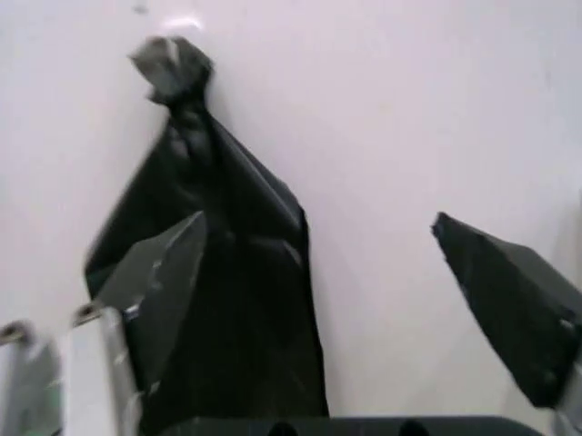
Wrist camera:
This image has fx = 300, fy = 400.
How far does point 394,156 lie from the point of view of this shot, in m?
roughly 0.38 m
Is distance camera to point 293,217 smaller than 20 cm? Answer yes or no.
no
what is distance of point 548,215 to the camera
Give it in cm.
roughly 38 cm
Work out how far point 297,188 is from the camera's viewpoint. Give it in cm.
roughly 40 cm
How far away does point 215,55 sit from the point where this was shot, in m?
roughly 0.38 m
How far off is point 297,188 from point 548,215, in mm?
roughly 326 mm
